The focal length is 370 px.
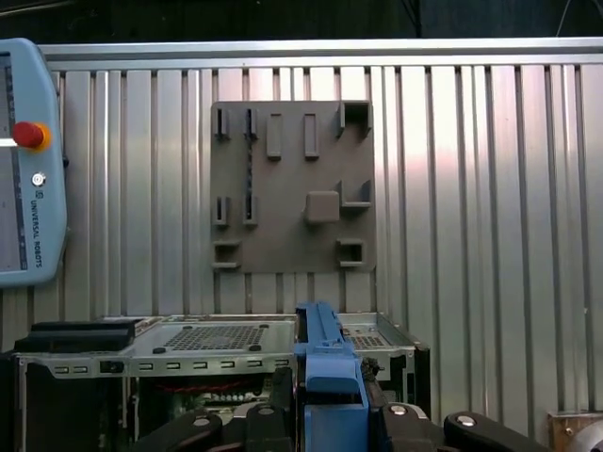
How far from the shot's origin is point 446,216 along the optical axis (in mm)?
477

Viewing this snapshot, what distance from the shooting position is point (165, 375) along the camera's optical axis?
0.298 metres

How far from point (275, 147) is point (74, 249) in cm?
28.6

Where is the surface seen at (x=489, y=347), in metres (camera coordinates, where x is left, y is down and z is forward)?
(-0.240, 0.151, 0.473)

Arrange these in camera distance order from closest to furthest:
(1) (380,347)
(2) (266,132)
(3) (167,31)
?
(1) (380,347) → (2) (266,132) → (3) (167,31)

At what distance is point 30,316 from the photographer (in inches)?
18.45

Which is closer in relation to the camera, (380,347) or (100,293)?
(380,347)

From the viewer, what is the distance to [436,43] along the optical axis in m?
0.482

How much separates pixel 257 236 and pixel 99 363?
22.2 cm

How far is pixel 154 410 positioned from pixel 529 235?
0.505m

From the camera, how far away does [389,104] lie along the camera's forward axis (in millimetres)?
481

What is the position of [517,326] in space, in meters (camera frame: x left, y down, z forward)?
(-0.277, 0.123, 0.474)

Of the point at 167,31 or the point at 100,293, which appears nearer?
the point at 100,293

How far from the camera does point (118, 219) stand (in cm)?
47.2

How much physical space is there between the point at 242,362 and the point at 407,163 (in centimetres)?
32.0

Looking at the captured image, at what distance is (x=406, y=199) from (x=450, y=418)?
393mm

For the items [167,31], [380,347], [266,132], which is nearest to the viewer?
[380,347]

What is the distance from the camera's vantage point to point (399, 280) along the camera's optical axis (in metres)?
0.474

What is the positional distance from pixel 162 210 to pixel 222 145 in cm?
11.3

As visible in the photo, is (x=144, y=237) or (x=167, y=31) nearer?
(x=144, y=237)

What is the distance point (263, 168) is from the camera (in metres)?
0.466

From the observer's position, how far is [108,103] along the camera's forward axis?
477 mm

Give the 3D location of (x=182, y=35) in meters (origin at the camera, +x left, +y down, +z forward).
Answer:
(0.426, -0.696, 1.317)
